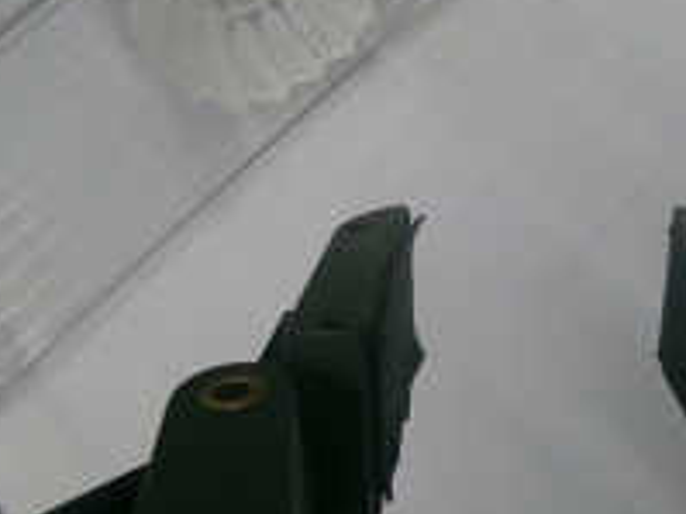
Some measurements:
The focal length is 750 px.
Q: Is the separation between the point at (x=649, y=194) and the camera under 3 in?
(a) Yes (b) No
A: b
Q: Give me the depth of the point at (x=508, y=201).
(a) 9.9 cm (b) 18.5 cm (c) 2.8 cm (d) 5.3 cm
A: b
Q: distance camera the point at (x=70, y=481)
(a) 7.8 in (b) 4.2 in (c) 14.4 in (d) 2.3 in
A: a
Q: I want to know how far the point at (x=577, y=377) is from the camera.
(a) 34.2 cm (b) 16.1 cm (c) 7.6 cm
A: b
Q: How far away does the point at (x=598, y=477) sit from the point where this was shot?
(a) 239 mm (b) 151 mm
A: b
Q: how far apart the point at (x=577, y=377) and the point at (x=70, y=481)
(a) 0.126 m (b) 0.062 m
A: a
